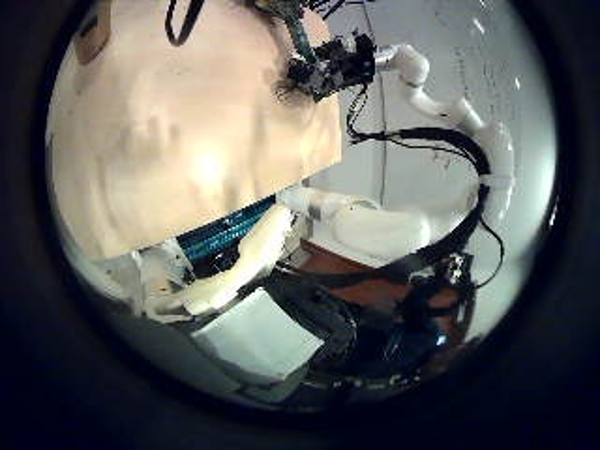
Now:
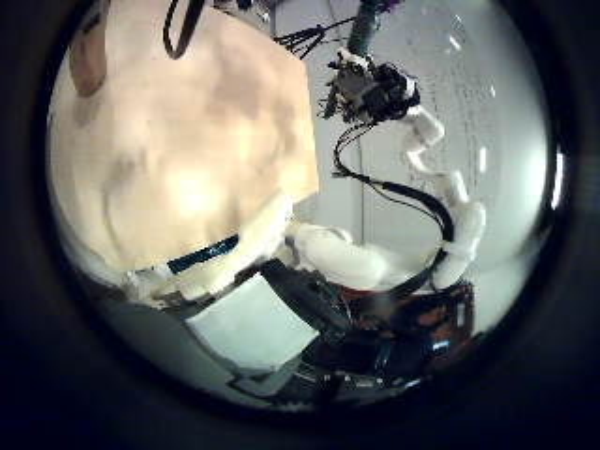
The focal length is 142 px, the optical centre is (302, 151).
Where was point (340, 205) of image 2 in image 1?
[360, 178]
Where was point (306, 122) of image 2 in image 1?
hidden
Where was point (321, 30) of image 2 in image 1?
out of view
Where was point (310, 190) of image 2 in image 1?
[334, 158]
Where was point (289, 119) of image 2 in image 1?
hidden
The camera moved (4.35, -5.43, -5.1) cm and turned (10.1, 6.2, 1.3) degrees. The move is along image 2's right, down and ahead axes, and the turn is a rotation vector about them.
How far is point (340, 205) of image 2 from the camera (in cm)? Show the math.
Same point in image 1: (360, 178)
Lens distortion: small
With the camera's turn undone = (360, 178) rotated by (-10.1, -6.2, -1.3) degrees = (346, 202)
Shift in x = 346 − 340 = 6 px, too small to triangulate
Depth ≈ 122.1 cm
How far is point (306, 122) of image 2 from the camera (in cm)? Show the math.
Same point in image 1: hidden, so can't triangulate
Depth ≈ 76.5 cm
